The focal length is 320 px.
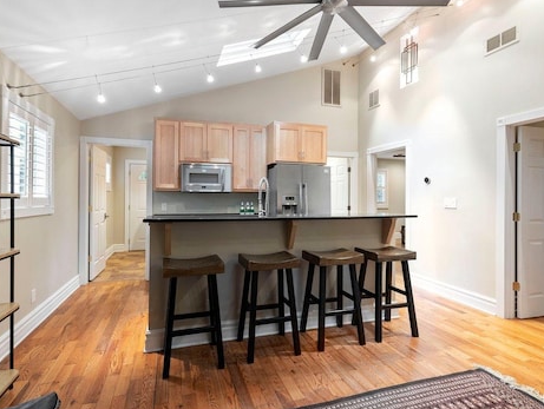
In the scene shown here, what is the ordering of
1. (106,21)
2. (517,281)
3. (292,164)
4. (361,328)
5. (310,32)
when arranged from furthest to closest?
(292,164) > (310,32) > (517,281) > (361,328) > (106,21)

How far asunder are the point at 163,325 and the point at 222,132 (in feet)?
9.91

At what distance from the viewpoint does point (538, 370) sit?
236cm

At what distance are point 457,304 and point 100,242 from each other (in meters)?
5.20

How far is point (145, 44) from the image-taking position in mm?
2826

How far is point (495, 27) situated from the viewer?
3.42 m

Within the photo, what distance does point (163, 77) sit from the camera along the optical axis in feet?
12.4

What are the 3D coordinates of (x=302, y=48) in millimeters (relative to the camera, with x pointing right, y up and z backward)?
(428, 2203, -4495)

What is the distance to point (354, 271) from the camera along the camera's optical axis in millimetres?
2710

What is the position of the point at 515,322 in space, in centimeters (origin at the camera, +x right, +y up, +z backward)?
(243, -118, -330)

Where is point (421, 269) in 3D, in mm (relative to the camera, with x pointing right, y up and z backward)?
(2054, -885, -4490)

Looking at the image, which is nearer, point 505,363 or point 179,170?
point 505,363

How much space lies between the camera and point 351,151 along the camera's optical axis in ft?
19.3

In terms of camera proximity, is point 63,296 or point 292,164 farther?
point 292,164

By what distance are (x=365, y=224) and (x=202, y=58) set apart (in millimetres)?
2548

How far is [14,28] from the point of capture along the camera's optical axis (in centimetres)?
211

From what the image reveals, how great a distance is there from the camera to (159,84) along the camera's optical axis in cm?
396

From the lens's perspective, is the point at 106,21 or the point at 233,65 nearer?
the point at 106,21

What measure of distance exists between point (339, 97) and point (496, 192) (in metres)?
3.19

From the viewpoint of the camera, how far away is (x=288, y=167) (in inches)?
190

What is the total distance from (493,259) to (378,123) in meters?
2.74

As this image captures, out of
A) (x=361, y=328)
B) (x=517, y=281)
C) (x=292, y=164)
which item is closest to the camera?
(x=361, y=328)

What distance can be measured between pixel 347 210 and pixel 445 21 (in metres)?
3.15
